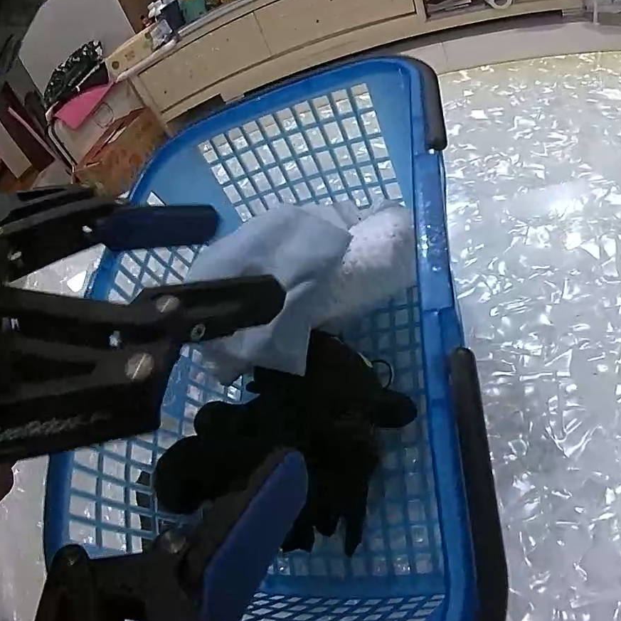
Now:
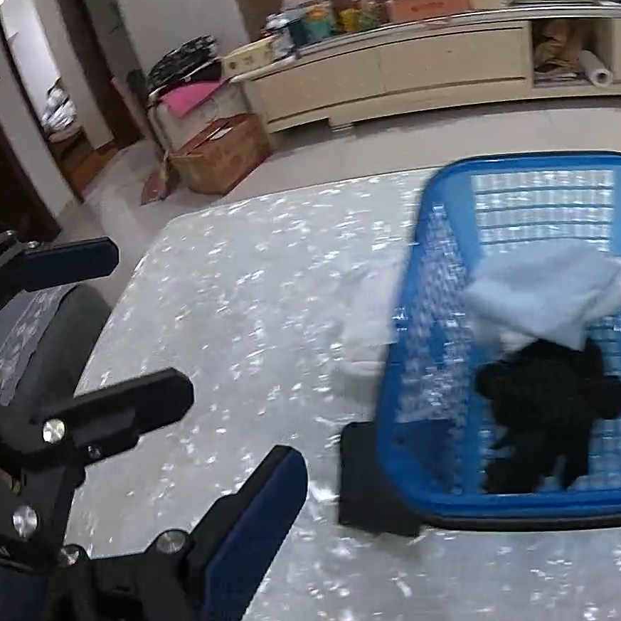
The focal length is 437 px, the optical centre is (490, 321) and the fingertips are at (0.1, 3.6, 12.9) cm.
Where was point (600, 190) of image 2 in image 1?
[361, 116]
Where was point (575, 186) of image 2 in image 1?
[333, 116]
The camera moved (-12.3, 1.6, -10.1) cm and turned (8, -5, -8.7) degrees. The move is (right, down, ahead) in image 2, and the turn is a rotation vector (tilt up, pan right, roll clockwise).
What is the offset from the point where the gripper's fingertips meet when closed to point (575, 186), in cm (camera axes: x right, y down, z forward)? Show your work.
Match in image 1: (333, 116)
Lens distortion: too large to triangulate
Estimated depth ~ 33.2 cm
Right of the camera ~ 6.8 cm
Down from the camera ~ -10.8 cm
From the fingertips = (right, down, depth) - fingertips = (6.8, -10.8, 33.2) - (0.1, 3.6, 12.9) = (6.7, -14.4, 20.3) cm
Is that point where the fingertips would close? no
